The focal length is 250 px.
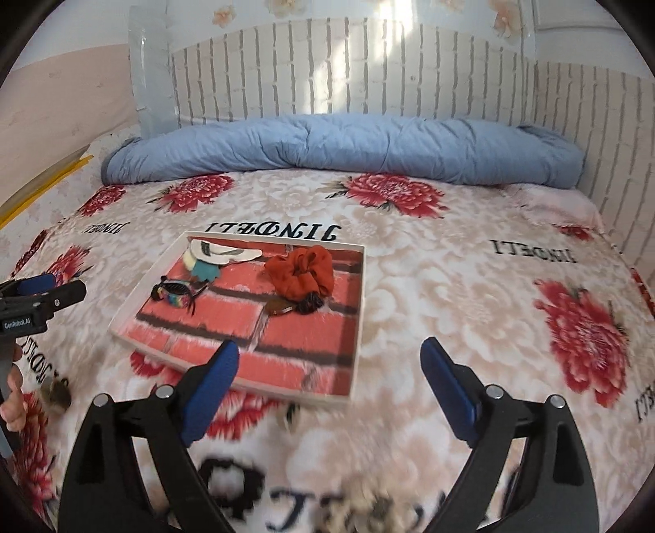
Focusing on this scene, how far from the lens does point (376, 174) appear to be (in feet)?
2.313

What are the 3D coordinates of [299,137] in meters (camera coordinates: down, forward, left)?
(-0.406, 0.702, 0.090)

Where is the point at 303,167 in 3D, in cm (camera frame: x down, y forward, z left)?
(-31.4, 73.8, 7.9)

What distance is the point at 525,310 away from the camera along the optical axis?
29.9cm

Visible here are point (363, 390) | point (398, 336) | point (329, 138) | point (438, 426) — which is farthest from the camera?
point (329, 138)

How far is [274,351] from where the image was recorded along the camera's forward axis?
0.902 ft

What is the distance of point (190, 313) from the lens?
1.021 ft

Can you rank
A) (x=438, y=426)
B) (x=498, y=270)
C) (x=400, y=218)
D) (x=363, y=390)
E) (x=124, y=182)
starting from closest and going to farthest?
(x=438, y=426)
(x=363, y=390)
(x=498, y=270)
(x=400, y=218)
(x=124, y=182)

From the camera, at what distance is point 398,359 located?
0.263 m

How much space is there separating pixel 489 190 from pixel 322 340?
0.714 metres

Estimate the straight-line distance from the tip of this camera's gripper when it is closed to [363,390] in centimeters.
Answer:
14.7

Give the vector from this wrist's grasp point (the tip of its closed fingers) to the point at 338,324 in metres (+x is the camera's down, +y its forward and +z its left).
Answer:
(0.032, 0.178, -0.011)

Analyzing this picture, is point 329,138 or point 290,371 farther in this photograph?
point 329,138

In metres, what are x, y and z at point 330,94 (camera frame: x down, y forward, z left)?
(-0.768, 0.920, -0.006)

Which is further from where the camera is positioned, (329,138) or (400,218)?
(329,138)

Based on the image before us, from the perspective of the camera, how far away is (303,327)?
0.995ft

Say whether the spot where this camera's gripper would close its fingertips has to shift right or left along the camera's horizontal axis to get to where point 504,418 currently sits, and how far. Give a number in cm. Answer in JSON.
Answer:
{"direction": "right", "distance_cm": 5.3}

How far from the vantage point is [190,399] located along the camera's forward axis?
0.222 feet

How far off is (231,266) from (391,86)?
1014 mm

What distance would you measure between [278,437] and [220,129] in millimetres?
957

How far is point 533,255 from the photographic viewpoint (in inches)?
16.01

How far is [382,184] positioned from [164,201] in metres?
0.637

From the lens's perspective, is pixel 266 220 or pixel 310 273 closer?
pixel 310 273

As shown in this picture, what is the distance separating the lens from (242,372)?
0.252 m

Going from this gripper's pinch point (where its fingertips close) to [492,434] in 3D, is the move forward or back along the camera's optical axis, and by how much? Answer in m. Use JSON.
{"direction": "back", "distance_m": 0.081}

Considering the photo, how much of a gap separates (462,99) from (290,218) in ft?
3.306

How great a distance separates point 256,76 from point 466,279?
3.846 ft
